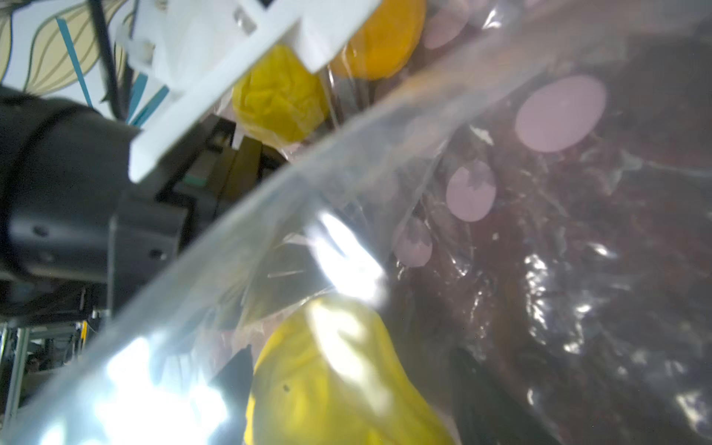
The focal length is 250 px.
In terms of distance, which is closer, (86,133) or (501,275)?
(86,133)

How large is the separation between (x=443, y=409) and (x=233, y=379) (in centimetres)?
9.9

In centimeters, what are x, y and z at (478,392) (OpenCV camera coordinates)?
(3.9, 4.9, 7.5)

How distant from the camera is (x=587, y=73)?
101mm

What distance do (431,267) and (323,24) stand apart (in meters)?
0.108

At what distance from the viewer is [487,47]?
0.126 m

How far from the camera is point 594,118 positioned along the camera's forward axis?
98 millimetres

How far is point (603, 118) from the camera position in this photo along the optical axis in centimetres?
9.7

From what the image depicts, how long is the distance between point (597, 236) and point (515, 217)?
0.088 feet

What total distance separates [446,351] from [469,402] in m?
0.041

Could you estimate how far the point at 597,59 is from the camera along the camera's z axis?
0.100 m

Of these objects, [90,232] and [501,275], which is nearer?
[90,232]

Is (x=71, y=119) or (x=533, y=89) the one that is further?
(x=533, y=89)

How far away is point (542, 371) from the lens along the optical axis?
3.92 inches

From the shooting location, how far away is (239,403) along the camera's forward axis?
84mm

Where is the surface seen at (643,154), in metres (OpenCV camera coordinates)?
(0.105, -0.021, 0.089)

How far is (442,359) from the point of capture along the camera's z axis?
123mm
